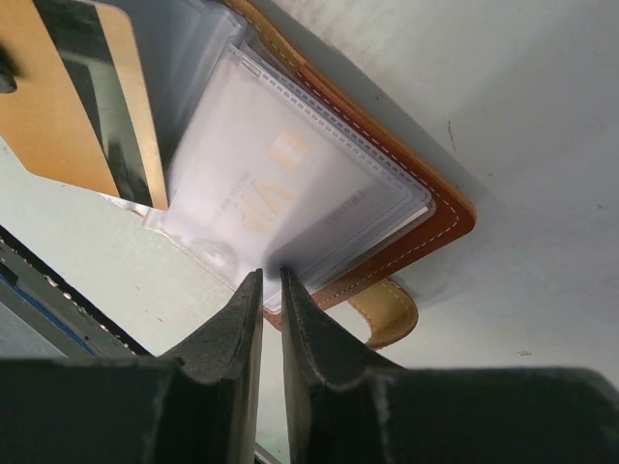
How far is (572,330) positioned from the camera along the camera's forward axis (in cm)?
12.2

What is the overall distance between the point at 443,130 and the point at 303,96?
3.4 cm

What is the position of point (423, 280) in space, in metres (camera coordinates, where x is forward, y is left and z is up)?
(0.132, -0.035, -0.015)

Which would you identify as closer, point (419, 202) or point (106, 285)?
point (419, 202)

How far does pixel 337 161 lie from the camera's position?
0.10m

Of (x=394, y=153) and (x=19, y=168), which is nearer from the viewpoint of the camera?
(x=394, y=153)

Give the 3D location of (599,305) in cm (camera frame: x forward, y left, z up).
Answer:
(11.3, -7.5, -1.9)

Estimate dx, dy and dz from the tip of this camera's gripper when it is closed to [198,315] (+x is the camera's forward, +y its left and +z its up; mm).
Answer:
(62, 44, -26)

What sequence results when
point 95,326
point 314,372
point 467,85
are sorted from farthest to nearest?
point 95,326
point 467,85
point 314,372

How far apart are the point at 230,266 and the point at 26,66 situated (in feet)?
0.29

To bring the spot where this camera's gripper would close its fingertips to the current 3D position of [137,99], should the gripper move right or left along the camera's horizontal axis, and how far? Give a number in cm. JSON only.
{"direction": "left", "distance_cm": 2.8}

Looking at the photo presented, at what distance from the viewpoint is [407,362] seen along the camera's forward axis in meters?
0.16

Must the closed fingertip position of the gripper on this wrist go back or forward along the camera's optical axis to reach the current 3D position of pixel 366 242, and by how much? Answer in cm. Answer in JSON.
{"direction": "back", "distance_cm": 2.8}

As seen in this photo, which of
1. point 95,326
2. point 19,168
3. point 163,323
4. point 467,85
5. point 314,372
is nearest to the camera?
point 314,372

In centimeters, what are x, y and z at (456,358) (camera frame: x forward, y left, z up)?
(14.9, -5.1, -4.4)

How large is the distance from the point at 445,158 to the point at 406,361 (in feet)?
0.29

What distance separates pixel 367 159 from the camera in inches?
4.01

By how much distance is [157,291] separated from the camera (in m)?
0.21

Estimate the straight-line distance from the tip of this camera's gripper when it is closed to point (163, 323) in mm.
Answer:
118

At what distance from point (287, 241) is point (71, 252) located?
163 millimetres

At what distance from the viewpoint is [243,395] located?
6.1 centimetres

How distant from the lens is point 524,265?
11.5 cm

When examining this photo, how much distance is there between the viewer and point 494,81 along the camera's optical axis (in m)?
0.09

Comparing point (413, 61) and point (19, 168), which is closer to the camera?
point (413, 61)

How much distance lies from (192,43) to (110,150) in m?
0.04

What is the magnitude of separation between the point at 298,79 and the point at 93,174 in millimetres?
78

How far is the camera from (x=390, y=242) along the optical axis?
119 mm
